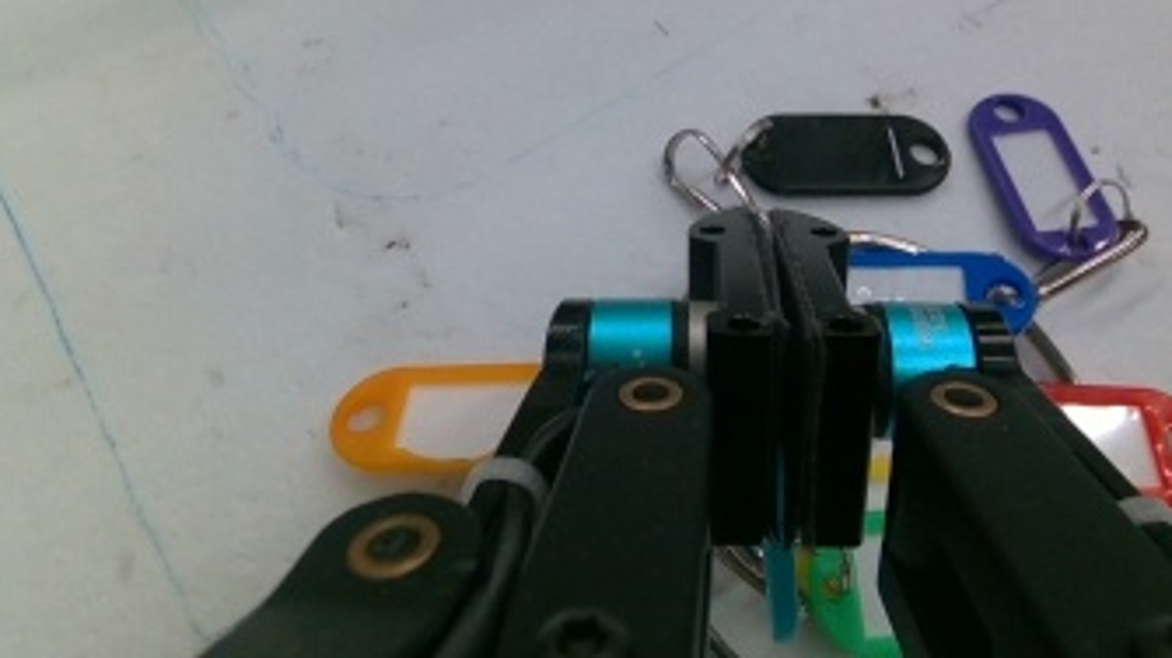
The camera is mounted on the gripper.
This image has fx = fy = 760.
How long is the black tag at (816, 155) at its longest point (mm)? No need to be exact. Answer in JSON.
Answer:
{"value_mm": 48}
